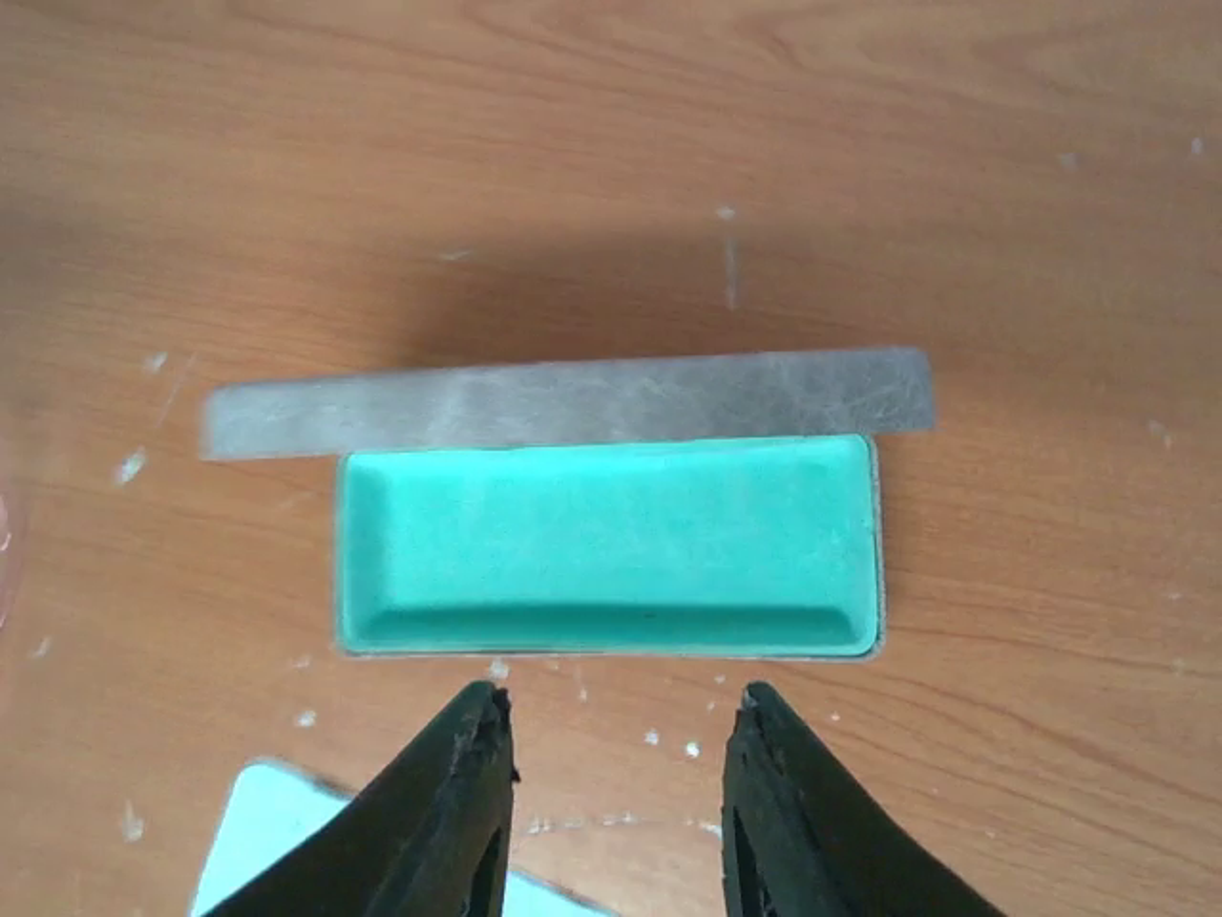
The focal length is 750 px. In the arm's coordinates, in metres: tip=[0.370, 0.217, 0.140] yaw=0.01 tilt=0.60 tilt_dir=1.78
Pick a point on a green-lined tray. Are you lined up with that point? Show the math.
Green-lined tray: pixel (711, 545)
Going straight down, the gripper lands at: (682, 607)
Gap right in the image ≈ 0.009 m
Gap up in the image ≈ 0.019 m
Image right, in the arm's axes = (cos(yaw), sin(yaw)) = (cos(0.01), sin(0.01)) = (1.000, 0.010)
Image up, in the arm's axes = (-sin(yaw), cos(yaw)) = (-0.010, 1.000)
Move = gap right × image right + gap up × image up = 0.009 × (1.000, 0.010) + 0.019 × (-0.010, 1.000) = (0.009, 0.019) m
Goal = tip + move = (0.370, 0.217) + (0.009, 0.019) = (0.379, 0.236) m
Distance to move = √(0.009² + 0.019²) = 0.021 m
Lined up (within 0.02 m)? 0.021 ≥ 0.02, so no
